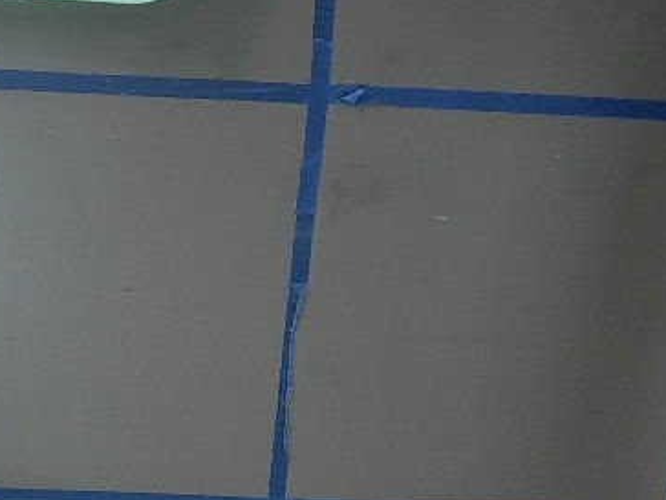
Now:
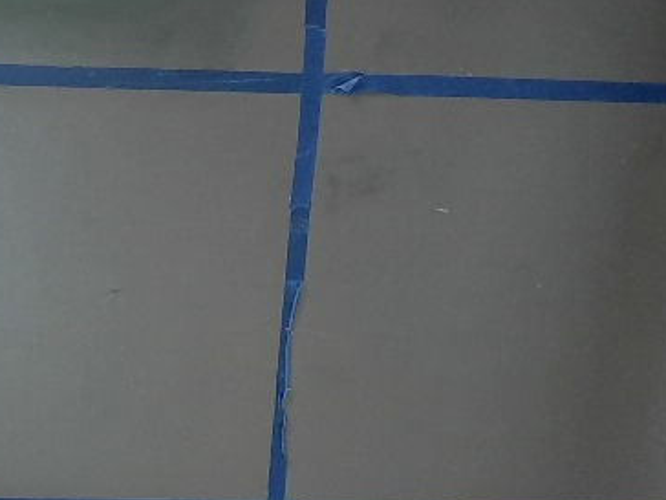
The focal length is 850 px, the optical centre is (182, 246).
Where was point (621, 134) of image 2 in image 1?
[615, 149]
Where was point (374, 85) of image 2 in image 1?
[378, 96]
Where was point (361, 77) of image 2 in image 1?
[366, 89]
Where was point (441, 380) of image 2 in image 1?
[439, 382]
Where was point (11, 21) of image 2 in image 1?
[33, 29]
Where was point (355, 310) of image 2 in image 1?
[357, 313]
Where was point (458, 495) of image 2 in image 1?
[453, 495]
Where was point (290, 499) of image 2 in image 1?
[290, 495]
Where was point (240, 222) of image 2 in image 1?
[247, 226]
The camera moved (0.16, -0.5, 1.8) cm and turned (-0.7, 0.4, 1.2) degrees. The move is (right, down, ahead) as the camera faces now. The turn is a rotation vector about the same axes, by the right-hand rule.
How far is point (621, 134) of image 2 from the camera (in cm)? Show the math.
Same point in image 1: (615, 149)
Lens distortion: small
Without the rotation = (615, 149) rotated by (0.7, -0.4, -1.2) degrees = (606, 130)
Parallax in x = 606 − 621 = -15 px
Pixels from centre = 606 − 182 = 424 px
Depth = (focal length × move right − pixels from centre × move ahead) / parallax = (850 × 0.16 − 424 × 1.8) / (-15) = (136 − 763.2) / (-15) = -627.2 / (-15) = 41.8 cm
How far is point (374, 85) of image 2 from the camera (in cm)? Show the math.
Same point in image 1: (378, 96)
Lens distortion: small
Without the rotation = (378, 96) rotated by (0.7, -0.4, -1.2) degrees = (369, 81)
Parallax in x = 369 − 374 = -5 px, too small to triangulate
Depth ≈ 40.8 cm
